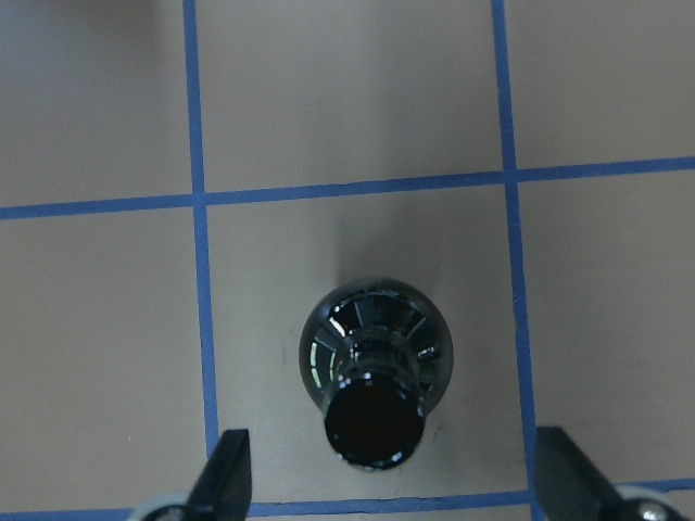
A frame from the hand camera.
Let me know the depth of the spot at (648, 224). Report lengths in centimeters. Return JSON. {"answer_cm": 37.9}
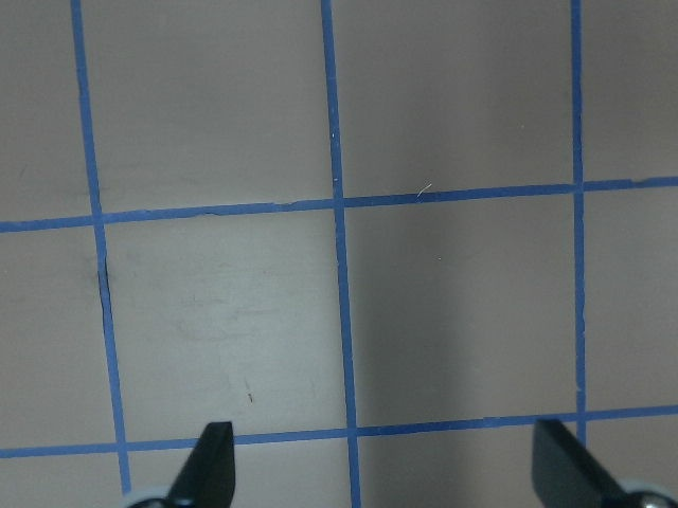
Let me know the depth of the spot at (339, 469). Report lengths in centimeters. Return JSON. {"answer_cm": 51.7}
